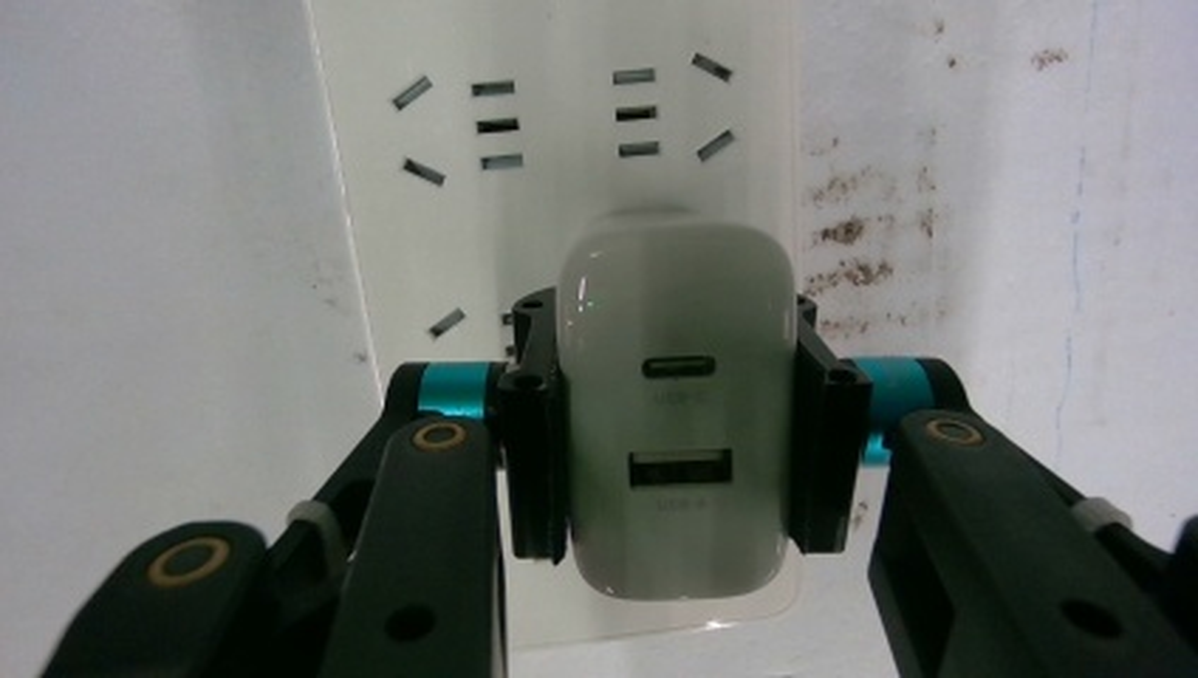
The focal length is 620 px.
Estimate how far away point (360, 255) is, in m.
0.12
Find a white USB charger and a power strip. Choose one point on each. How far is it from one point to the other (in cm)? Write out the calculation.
White USB charger: at (676, 405), depth ~ 8.6 cm
Power strip: at (464, 170), depth ~ 11.2 cm
Difference in the image plane ~ 5.3 cm
Depth difference = 11.2 - 8.6 = 2.6 cm
Distance = sqrt(difference in the image plane**2 + depth difference**2) = sqrt(5.3**2 + 2.6**2) = 5.9 cm
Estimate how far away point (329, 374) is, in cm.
14.8
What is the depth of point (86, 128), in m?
0.13
